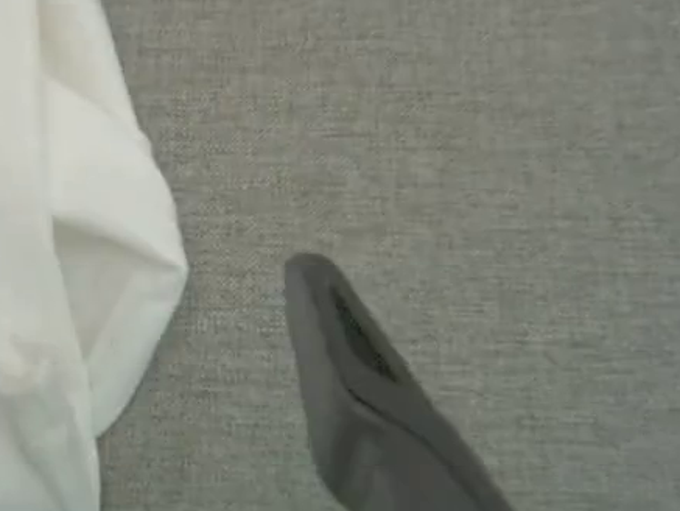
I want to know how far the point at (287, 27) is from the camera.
That's 18.0 centimeters.

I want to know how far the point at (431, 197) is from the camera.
That's 17.1 centimeters.

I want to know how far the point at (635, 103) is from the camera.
That's 18.3 centimeters.

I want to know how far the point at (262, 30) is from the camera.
That's 18.0 centimeters.

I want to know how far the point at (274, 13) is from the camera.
That's 18.1 centimeters.

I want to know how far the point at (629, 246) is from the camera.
That's 17.3 centimeters.

